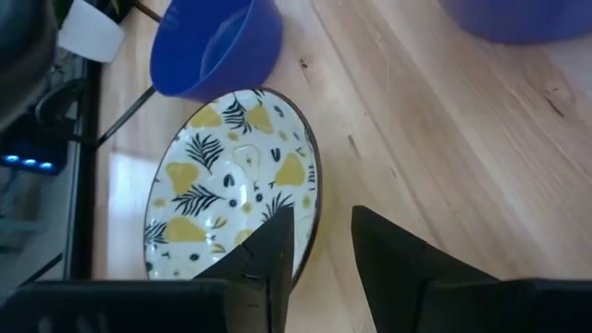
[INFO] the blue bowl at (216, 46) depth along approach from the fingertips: 19.8 cm
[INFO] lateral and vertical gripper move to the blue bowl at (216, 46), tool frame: left by 8.5 cm / up by 6.8 cm
